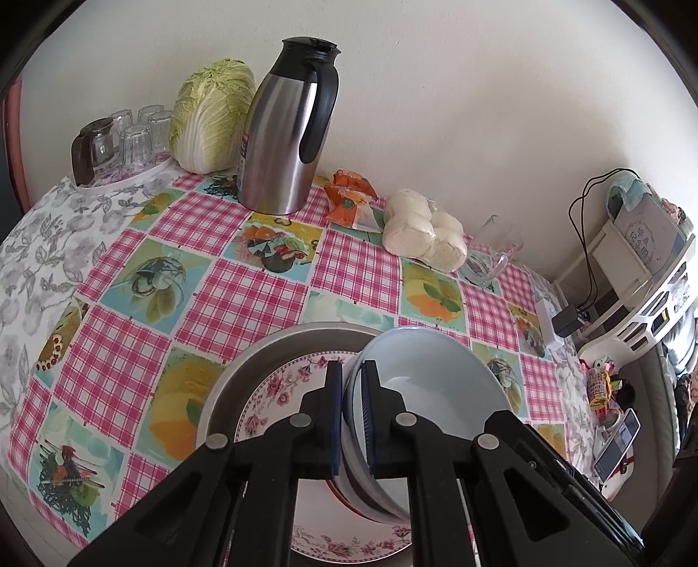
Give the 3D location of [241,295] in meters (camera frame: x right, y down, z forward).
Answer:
(-0.121, -0.005, 0.287)

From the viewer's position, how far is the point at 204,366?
22.6 cm

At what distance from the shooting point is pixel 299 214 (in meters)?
0.411

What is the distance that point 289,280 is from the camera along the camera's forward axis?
0.322 metres

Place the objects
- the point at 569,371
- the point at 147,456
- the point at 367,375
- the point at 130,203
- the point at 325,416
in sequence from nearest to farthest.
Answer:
the point at 325,416 < the point at 367,375 < the point at 147,456 < the point at 130,203 < the point at 569,371

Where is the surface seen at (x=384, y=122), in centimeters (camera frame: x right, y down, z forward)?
(7.2, -34.3, 43.4)

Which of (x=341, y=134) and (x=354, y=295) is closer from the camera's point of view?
(x=354, y=295)

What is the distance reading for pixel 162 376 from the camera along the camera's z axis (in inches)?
7.99

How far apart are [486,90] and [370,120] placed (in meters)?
0.246

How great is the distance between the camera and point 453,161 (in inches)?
18.73

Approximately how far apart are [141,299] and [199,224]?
0.138 metres

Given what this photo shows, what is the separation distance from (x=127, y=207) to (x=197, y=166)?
0.138m

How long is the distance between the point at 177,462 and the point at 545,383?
53.9 centimetres

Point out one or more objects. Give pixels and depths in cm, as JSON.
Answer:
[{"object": "steel thermos jug", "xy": [284, 144], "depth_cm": 30.5}, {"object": "floral plate", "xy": [279, 401], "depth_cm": 19.9}, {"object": "cabbage", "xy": [210, 118], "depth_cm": 29.2}, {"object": "round metal basin", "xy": [244, 367], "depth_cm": 18.9}, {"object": "pale blue bowl", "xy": [436, 375], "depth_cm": 15.6}]

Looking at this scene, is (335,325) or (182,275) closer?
(335,325)

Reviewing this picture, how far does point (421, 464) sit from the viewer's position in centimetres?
5.9

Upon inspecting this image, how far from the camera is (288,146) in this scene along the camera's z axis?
30.8cm

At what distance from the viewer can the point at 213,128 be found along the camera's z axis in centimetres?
31.0
